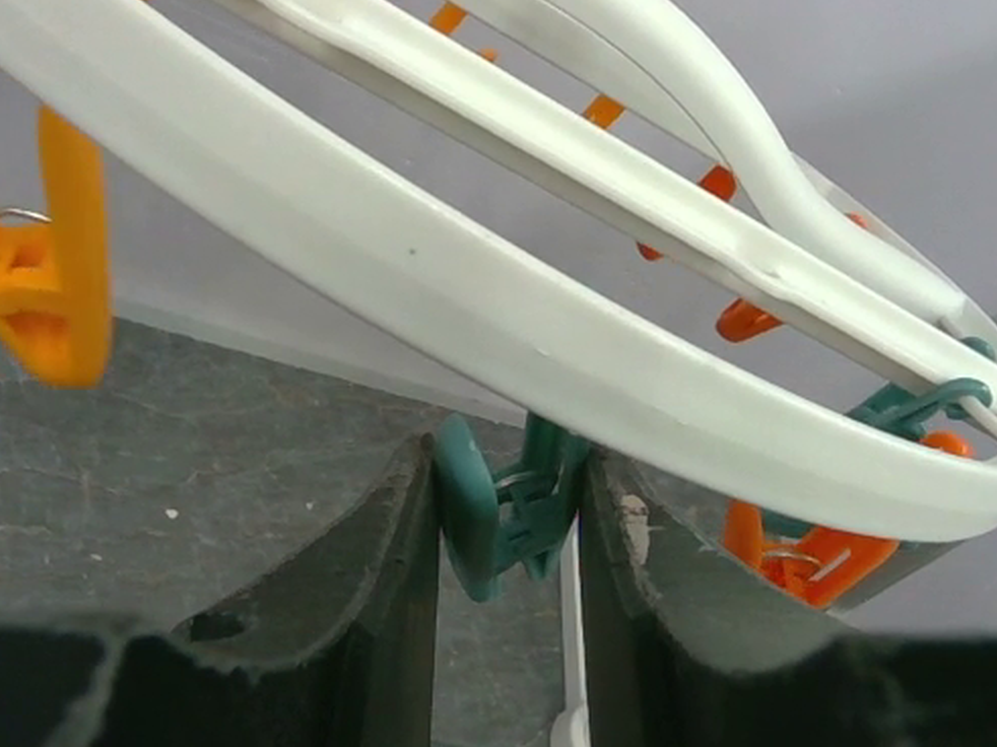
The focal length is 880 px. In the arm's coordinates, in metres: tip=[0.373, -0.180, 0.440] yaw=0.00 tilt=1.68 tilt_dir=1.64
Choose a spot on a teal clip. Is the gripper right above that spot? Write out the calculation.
Teal clip: pixel (520, 508)
Going straight down, the gripper lands: below the image
Gap right in the image ≈ -0.003 m
Gap up in the image ≈ -0.018 m (measured parallel to the ground, though from here the point appears above the landing spot)
Image right, in the arm's axes = (cos(yaw), sin(yaw)) = (cos(0.00), sin(0.00)) = (1.000, 0.000)
Image up, in the arm's axes = (-sin(yaw), cos(yaw)) = (0.000, 1.000)
Move = gap right * image right + gap up * image up = -0.003 * (1.000, 0.000) + (-0.018) * (0.000, 1.000) = (-0.003, -0.018) m
New position = tip + move = (0.373, -0.180) + (-0.003, -0.018) = (0.370, -0.198) m
Distance to move = sqrt((-0.003)^2 + (-0.018)^2) = 0.018 m
Lined up (within 0.02 m)? 0.018 < 0.02, so yes
